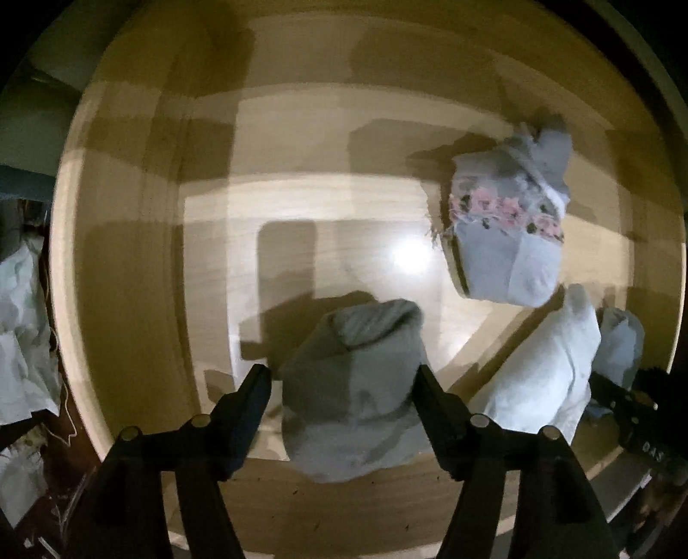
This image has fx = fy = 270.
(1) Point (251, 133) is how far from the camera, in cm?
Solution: Point (251, 133) sits about 10.7 cm away.
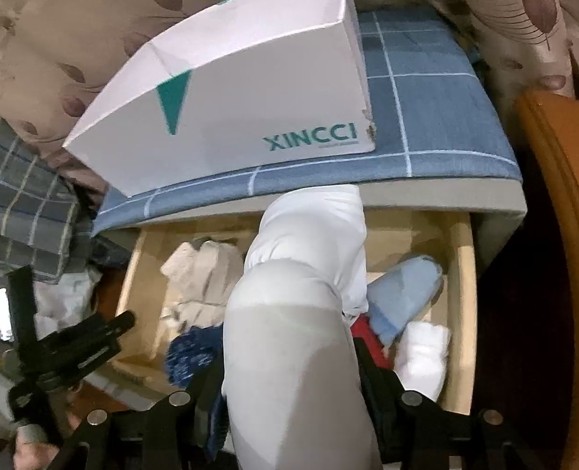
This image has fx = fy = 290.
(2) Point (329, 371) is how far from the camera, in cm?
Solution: Point (329, 371) sits about 7.7 cm away.
